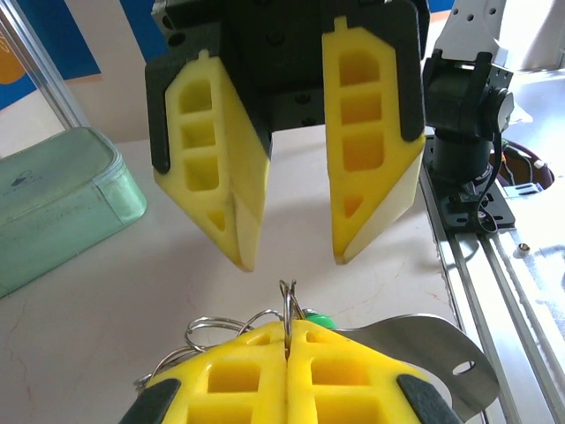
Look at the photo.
**Question:** How far should I advance the hand so its fingertips are level with the mint-green case near (69,192), in centimetres?
**Answer:** 33.6

**Question:** how far sideways is the mint-green case near (69,192) from the tool tip
Measure in centimetres.
**Answer:** 27.7 to the left

